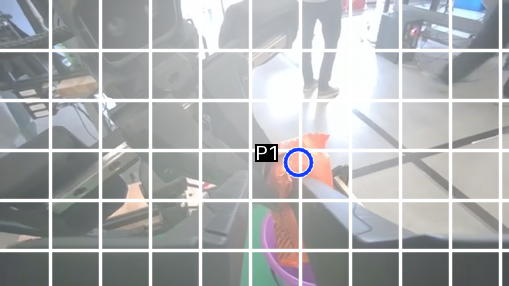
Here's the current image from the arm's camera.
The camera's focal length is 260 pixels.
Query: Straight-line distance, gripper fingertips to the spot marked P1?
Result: 1.3 cm
